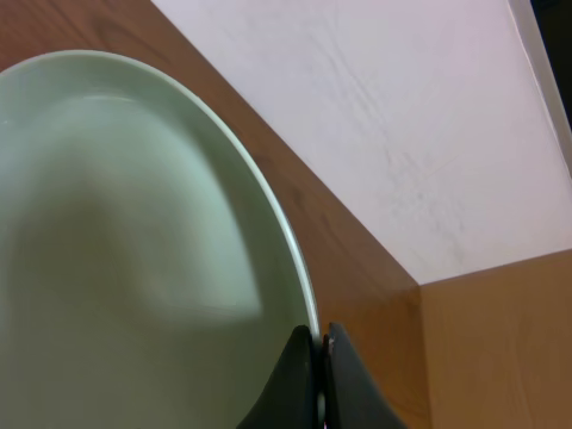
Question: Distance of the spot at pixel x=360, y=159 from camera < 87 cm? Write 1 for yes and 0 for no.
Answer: 1

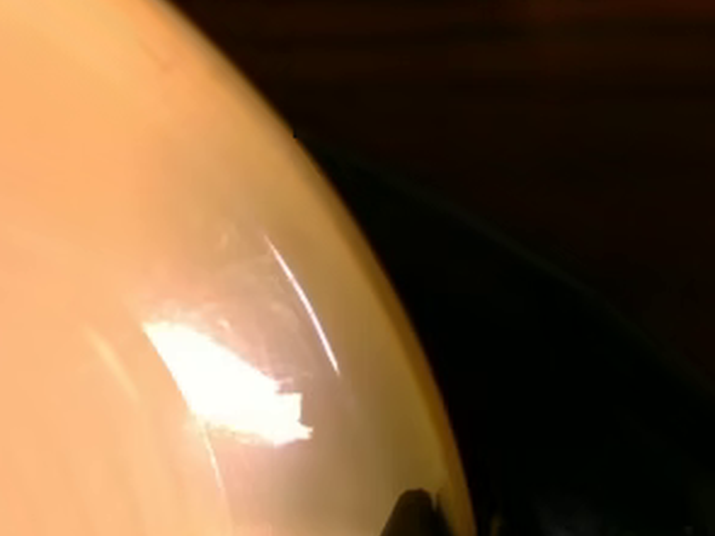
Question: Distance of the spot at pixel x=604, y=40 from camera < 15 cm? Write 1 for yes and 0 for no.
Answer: 1

